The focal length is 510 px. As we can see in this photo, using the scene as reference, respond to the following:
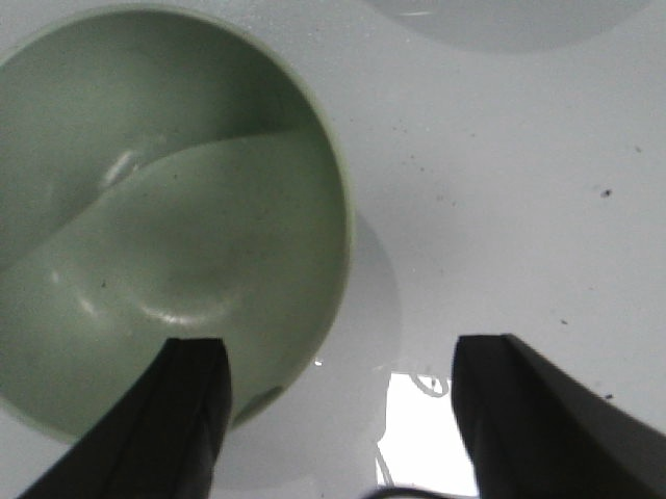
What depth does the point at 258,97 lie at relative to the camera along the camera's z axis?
7.55 inches

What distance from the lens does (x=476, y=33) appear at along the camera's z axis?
0.221 metres

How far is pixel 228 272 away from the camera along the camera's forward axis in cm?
21.8

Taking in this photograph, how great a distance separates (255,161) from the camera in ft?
0.708

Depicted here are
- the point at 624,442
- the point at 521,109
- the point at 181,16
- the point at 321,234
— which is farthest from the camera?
the point at 521,109

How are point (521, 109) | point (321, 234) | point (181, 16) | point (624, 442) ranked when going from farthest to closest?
point (521, 109) > point (321, 234) > point (181, 16) > point (624, 442)

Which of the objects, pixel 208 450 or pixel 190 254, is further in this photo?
pixel 190 254

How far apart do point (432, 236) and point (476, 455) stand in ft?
0.423

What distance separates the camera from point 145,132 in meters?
0.214

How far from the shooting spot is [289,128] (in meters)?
0.193

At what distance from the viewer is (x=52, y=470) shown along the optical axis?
0.239 feet

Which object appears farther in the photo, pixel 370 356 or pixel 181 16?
pixel 370 356

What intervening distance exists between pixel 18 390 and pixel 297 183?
120 mm

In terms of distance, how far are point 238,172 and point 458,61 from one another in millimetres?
105

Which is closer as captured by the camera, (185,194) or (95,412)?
(95,412)

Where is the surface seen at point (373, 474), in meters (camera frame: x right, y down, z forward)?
(0.018, 0.099, 0.215)

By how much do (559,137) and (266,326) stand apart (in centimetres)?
14.6

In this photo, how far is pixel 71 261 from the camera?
0.212 m

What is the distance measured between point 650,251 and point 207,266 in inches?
7.32

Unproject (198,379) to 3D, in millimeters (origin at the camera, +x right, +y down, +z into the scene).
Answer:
(-24, 26, 93)

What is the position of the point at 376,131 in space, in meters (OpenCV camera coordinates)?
(0.020, -0.045, 0.220)

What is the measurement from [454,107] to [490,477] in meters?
0.165

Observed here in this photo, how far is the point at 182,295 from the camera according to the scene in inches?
8.62
